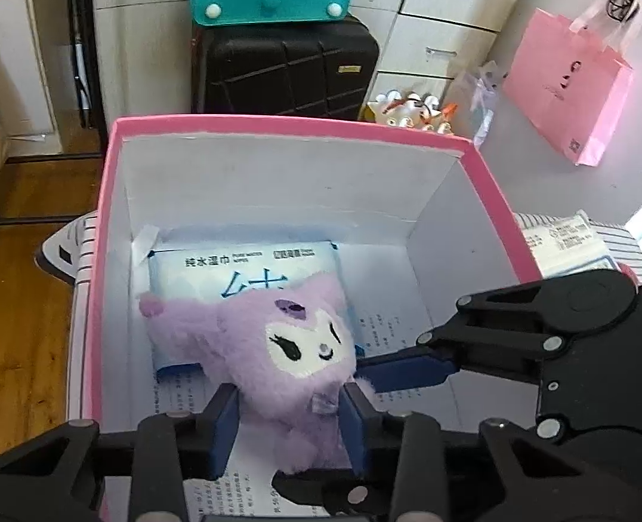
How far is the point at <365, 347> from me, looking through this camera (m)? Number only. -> 0.281
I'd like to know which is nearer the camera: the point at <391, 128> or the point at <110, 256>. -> point at <110, 256>
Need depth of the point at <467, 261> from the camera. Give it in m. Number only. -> 0.261
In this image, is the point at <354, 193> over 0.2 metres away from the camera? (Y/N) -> Y
